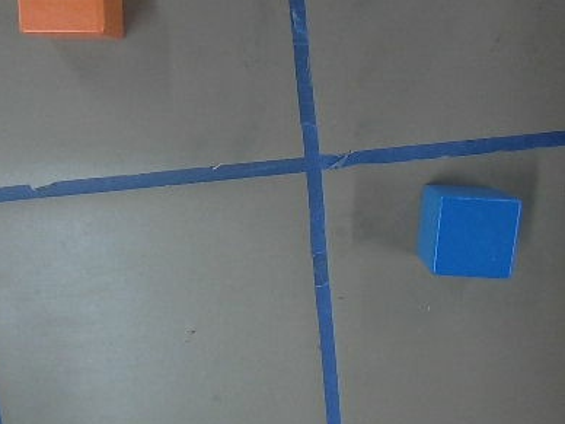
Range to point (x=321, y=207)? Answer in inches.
Around 17.9 in
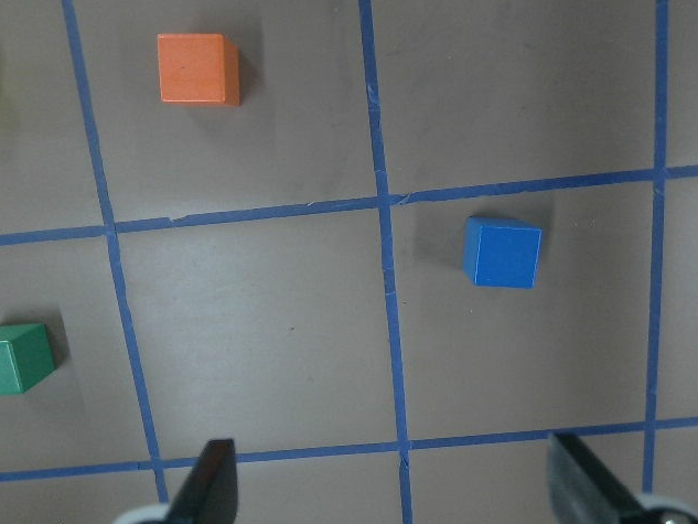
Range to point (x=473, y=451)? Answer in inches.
Around 19.6 in
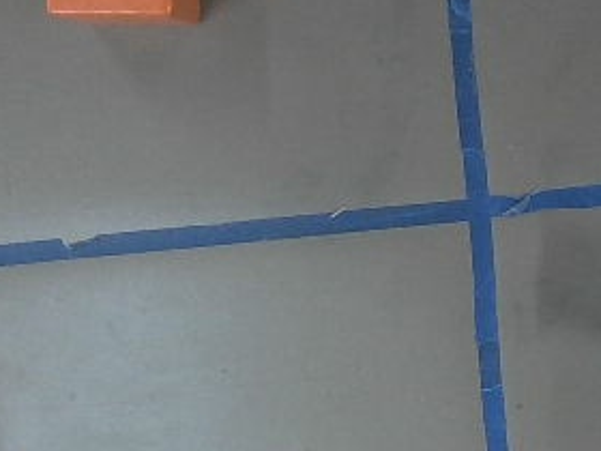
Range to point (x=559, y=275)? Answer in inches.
Around 17.4 in
